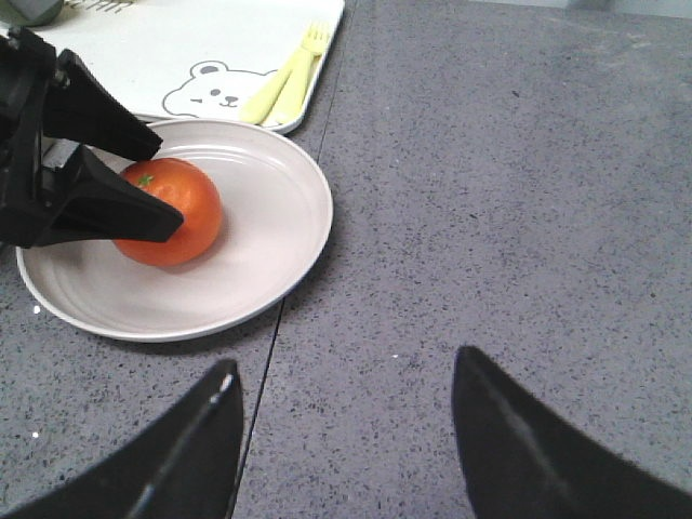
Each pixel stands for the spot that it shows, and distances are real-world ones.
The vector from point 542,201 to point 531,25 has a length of 29 cm.
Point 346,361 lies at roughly 31 cm from the camera.
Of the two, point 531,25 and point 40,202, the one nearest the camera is point 40,202.
